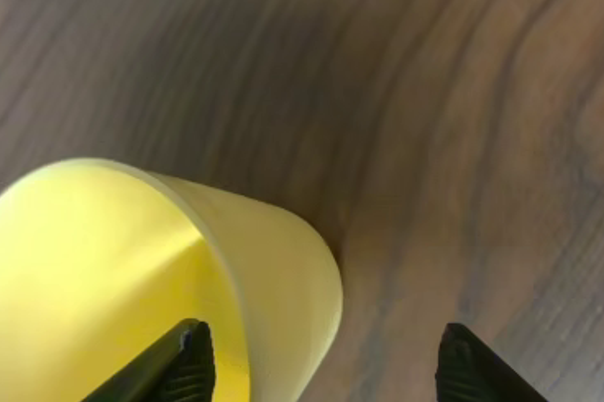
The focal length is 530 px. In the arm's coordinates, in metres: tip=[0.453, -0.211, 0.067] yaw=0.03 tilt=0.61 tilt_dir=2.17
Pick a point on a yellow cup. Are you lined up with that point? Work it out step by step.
Yellow cup: pixel (51, 307)
Going straight down, the gripper lands at: (403, 302)
Error right in the image ≈ -0.074 m
Error up in the image ≈ 0.004 m
Image right, in the arm's axes = (cos(yaw), sin(yaw)) = (cos(0.03), sin(0.03)) = (1.000, 0.030)
Image up, in the arm's axes = (-sin(yaw), cos(yaw)) = (-0.030, 1.000)
Move = error right · image right + error up · image up = -0.074 · (1.000, 0.030) + 0.004 · (-0.030, 1.000) = (-0.074, 0.002) m
Goal = tip + move = (0.453, -0.211) + (-0.074, 0.002) = (0.379, -0.209) m
Distance to move = √((-0.074)² + 0.002²) = 0.074 m
Lined up (within 0.02 m)? 0.074 ≥ 0.02, so no
